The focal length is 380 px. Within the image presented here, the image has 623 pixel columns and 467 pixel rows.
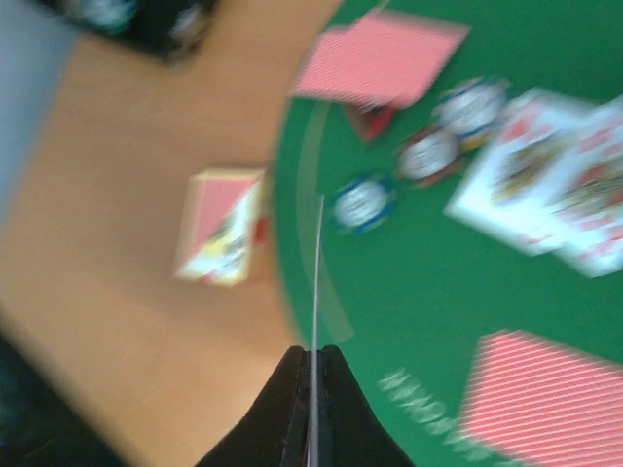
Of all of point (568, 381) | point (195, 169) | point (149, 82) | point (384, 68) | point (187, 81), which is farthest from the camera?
point (149, 82)

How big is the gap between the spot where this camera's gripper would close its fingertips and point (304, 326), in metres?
0.200

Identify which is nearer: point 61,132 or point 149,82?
point 149,82

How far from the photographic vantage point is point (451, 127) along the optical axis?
25.7 centimetres

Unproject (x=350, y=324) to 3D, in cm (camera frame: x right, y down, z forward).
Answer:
(2.8, 6.6, 27.7)

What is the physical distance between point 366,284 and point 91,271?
30.7cm

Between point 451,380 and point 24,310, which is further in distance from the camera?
point 24,310

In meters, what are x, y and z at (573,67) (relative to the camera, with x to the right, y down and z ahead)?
(0.167, -0.105, 0.240)

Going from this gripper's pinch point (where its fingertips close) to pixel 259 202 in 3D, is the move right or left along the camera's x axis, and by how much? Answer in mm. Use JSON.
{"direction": "left", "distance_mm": 45}

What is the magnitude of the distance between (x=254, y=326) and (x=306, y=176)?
0.425 ft

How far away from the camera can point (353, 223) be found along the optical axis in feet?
0.899

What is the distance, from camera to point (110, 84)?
44.6 cm

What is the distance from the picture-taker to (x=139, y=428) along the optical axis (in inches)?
13.66

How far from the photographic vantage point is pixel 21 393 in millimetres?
430

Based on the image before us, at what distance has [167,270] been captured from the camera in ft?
1.188

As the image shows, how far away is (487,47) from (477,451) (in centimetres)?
26.7

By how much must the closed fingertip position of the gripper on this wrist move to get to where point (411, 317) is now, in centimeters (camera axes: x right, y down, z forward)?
(6.7, 2.4, 16.4)

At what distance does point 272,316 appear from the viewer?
0.306m

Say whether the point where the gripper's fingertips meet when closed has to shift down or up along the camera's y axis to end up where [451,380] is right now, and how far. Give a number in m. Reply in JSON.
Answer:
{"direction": "down", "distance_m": 0.061}

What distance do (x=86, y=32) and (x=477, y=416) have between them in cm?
59.7

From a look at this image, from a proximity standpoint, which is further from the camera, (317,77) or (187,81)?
(187,81)

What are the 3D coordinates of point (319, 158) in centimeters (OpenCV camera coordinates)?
(0.6, -6.1, 31.0)

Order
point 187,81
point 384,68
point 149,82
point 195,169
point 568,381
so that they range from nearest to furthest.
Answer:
point 568,381 → point 384,68 → point 195,169 → point 187,81 → point 149,82

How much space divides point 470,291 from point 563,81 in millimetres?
147

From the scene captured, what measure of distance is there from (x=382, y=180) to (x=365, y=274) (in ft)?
0.229

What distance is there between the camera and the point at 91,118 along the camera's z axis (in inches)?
17.80

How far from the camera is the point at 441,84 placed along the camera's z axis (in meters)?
0.275
